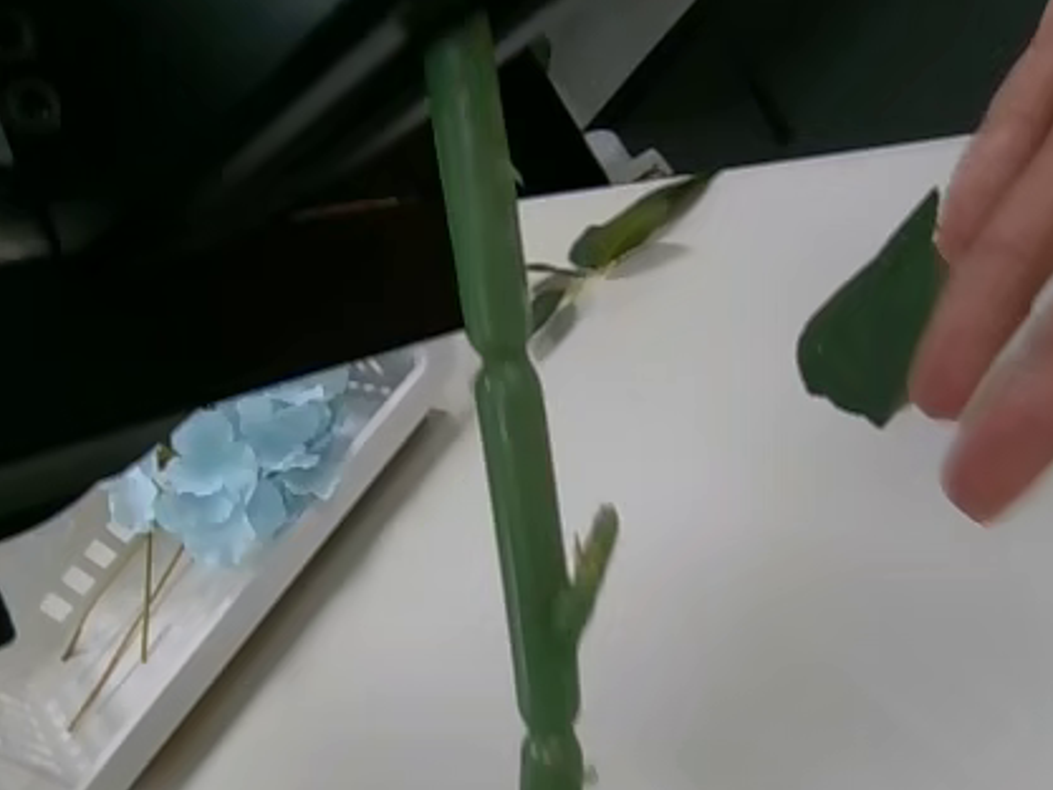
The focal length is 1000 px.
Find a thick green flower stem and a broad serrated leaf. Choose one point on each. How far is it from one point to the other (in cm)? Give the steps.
Thick green flower stem: at (549, 614), depth: about 8.5 cm
Broad serrated leaf: at (650, 215), depth: about 58.8 cm
Offset in the image plane: about 21.1 cm
Depth offset = 58.8 - 8.5 = 50.3 cm
Total distance = sqrt(offset in the image plane^2 + depth offset^2) = sqrt(21.1^2 + 50.3^2) = 54.5 cm
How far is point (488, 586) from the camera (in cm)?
47.8
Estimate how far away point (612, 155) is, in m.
2.343
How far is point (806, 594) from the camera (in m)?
0.358
